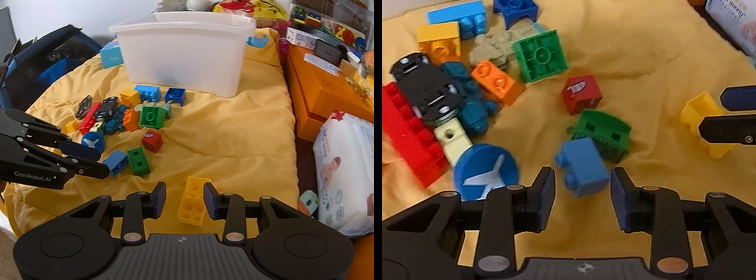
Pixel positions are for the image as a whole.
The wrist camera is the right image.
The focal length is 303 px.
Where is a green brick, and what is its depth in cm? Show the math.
Pixel: (602, 130)
Endpoints: (577, 118), (628, 150)
Size in the image = √((628 − 577)² + (150 − 118)²) = 60 px
True size ≈ 3.8 cm
Depth = focal length × true size / size in the image = 303 × 3.8 / 60 = 19.2 cm
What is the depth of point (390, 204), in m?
0.142
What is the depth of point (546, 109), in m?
0.200
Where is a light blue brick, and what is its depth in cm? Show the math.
Pixel: (583, 171)
Endpoints: (570, 140), (594, 193)
Size in the image = √((594 − 570)² + (193 − 140)²) = 58 px
True size ≈ 3.3 cm
Depth = focal length × true size / size in the image = 303 × 3.3 / 58 = 17.2 cm
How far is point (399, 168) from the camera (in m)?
0.156
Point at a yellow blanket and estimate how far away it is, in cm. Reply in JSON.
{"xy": [663, 45], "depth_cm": 27.1}
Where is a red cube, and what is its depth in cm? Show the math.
Pixel: (583, 93)
Endpoints: (563, 99), (598, 86)
Size in the image = √((598 − 563)² + (99 − 86)²) = 37 px
True size ≈ 2.6 cm
Depth = focal length × true size / size in the image = 303 × 2.6 / 37 = 21.3 cm
